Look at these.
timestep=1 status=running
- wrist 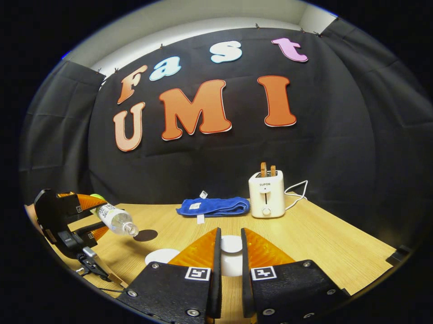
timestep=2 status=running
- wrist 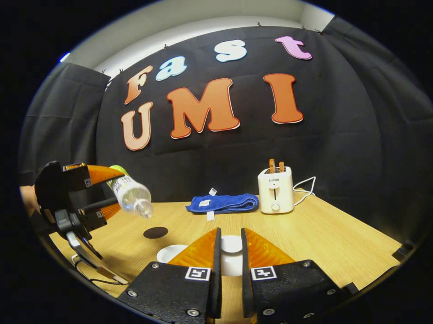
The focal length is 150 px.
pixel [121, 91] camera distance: 0.84 m
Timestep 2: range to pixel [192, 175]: 0.71 m
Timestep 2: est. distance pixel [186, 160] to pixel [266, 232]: 0.52 m
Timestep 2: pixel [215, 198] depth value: 0.63 m
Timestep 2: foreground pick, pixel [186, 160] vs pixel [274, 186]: pixel [274, 186]
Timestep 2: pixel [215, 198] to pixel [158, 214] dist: 0.28 m
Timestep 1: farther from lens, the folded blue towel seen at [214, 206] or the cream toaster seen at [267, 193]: the folded blue towel
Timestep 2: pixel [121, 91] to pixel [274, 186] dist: 1.29 m
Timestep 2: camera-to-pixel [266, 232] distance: 0.32 m
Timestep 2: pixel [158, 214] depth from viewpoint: 0.57 m
